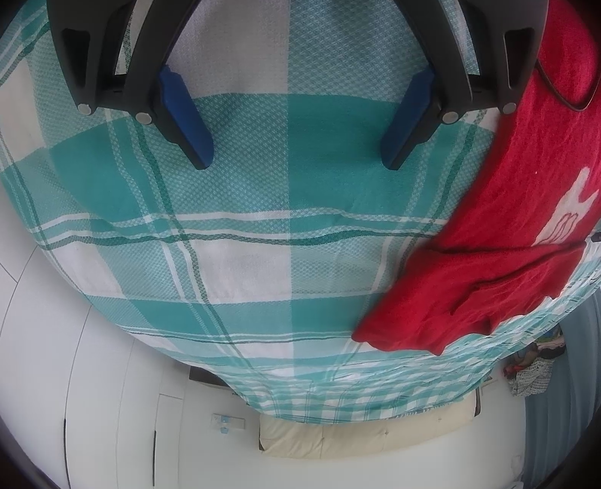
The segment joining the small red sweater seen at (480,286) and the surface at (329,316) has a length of 16.8 cm.
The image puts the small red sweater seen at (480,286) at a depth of 18.9 cm.
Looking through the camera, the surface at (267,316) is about 22.9 cm away.
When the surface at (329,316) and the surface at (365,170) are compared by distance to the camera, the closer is the surface at (365,170).
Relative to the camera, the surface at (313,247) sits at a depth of 16.2 cm.
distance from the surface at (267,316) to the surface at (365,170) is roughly 17.4 cm
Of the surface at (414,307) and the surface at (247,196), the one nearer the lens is the surface at (247,196).
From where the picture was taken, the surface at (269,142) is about 10.1 cm away.
